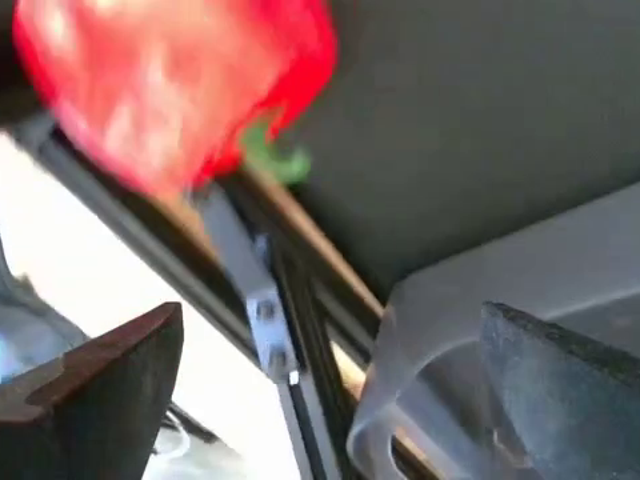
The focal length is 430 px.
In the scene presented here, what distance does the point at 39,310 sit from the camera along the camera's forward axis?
0.290 m

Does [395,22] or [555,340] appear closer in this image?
[555,340]

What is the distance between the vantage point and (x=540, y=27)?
0.143 meters

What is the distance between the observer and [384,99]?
167 mm

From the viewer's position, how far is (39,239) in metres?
0.247

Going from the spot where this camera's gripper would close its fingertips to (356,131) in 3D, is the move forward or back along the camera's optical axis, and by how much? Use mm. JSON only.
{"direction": "forward", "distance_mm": 67}

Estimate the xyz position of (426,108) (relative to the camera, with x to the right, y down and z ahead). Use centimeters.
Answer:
(4.0, -5.0, 16.6)

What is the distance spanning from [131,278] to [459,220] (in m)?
0.185

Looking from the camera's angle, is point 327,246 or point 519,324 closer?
point 519,324

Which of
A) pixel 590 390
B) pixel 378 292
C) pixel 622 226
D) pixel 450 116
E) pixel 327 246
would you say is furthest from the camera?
pixel 378 292

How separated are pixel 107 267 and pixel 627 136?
25.8cm

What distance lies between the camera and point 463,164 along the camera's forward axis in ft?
0.578

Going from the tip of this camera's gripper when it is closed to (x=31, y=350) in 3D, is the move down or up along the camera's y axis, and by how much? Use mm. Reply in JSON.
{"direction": "down", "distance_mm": 65}

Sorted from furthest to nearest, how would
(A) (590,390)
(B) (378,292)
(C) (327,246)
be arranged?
1. (B) (378,292)
2. (C) (327,246)
3. (A) (590,390)

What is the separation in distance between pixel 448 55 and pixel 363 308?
109 millimetres

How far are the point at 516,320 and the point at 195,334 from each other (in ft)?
0.728

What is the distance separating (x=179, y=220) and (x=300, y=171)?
0.215ft

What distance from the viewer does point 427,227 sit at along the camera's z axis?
7.73 inches

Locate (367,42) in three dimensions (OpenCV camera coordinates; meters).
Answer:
(0.017, -0.070, 0.155)

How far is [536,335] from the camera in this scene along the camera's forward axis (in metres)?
0.086

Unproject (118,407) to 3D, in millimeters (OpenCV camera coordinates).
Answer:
(-35, 29, 72)

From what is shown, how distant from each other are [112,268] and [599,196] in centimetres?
24.6

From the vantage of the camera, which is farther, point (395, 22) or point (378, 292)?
point (378, 292)

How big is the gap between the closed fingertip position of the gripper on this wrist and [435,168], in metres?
0.096

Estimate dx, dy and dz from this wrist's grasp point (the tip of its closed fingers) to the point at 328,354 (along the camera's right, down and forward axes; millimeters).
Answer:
(0, 23, 53)

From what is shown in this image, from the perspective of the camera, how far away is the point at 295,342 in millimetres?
151

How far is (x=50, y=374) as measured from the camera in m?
0.065
